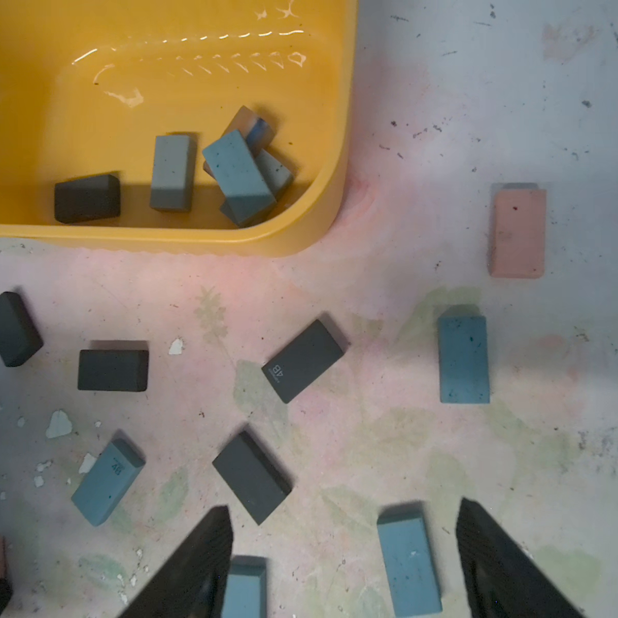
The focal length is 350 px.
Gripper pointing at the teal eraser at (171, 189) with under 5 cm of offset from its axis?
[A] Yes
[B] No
[B] No
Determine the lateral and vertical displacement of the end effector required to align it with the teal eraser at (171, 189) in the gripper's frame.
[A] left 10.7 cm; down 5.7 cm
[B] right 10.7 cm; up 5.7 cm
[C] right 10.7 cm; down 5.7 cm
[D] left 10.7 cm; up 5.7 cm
[D] left 10.7 cm; up 5.7 cm
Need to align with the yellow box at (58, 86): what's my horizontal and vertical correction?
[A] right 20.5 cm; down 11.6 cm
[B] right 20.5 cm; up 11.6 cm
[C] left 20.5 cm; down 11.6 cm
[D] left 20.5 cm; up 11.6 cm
[D] left 20.5 cm; up 11.6 cm
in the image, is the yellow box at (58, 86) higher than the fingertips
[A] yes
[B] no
[A] yes
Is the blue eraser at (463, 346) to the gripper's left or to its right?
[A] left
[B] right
[B] right
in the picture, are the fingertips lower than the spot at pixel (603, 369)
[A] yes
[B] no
[A] yes
